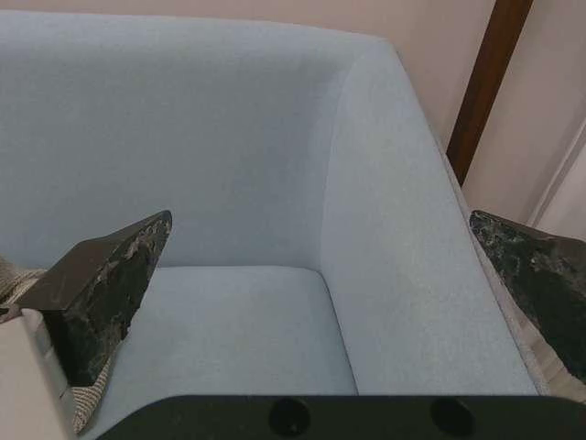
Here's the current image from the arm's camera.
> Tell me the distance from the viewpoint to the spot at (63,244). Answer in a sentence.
The spot at (63,244) appears at a camera distance of 53.8 cm.
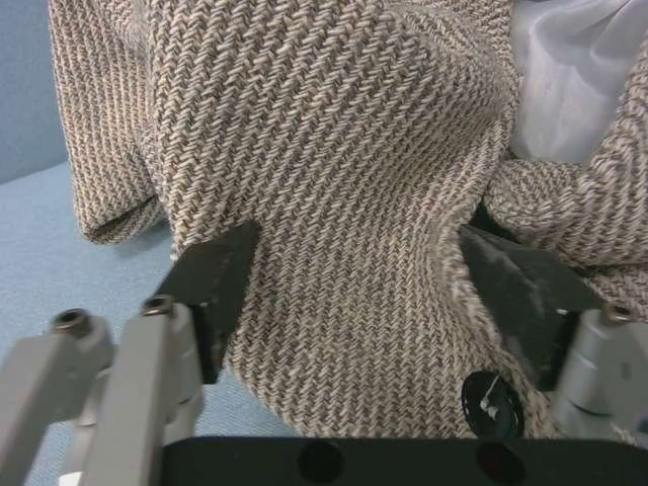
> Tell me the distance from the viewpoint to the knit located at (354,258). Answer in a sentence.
The knit located at (354,258) appears at a camera distance of 16.0 cm.
